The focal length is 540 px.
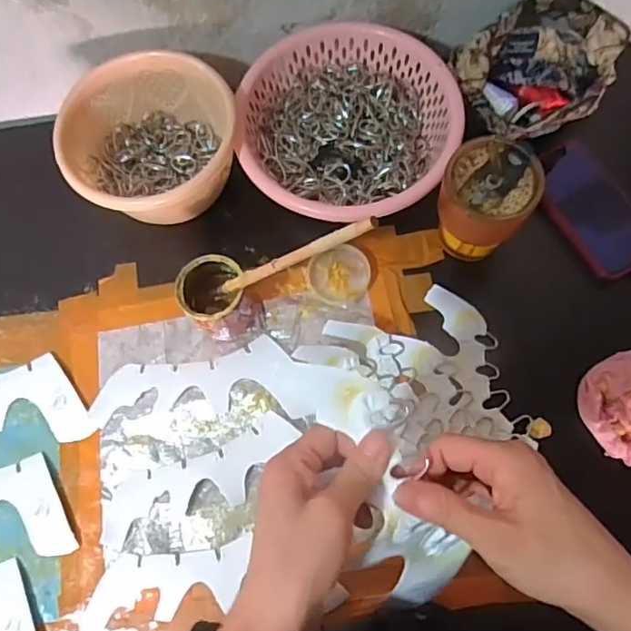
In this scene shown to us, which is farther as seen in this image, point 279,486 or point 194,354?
point 194,354

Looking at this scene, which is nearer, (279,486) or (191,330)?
(279,486)

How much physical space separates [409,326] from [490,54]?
10.88 inches

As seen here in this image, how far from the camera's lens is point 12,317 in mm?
556

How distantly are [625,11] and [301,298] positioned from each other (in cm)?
48.4

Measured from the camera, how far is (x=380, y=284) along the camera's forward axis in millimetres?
559

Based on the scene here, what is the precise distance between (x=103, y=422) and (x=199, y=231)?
0.221 metres

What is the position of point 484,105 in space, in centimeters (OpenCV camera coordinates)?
(16.9, -21.0, 53.7)

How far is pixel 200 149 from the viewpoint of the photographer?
601 millimetres

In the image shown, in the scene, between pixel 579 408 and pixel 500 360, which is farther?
pixel 500 360

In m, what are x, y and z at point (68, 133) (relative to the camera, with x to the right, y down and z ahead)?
(-0.239, -0.177, 0.520)

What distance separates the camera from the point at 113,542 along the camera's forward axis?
485 millimetres

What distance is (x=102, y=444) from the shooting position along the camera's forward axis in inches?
20.12

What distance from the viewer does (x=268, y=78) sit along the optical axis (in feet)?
1.846

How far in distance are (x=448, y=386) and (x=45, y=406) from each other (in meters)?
0.390

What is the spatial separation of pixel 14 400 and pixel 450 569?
0.428 m

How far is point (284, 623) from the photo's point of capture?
10.11 inches

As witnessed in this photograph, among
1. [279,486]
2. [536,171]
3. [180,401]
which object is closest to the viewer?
[279,486]

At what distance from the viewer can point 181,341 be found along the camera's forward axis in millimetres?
542

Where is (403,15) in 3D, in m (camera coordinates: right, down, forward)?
(0.094, -0.320, 0.573)

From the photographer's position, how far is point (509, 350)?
0.617 meters

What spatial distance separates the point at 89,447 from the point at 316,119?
40.7cm

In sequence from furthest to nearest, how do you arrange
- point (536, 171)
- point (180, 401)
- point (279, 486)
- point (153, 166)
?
point (153, 166), point (180, 401), point (536, 171), point (279, 486)
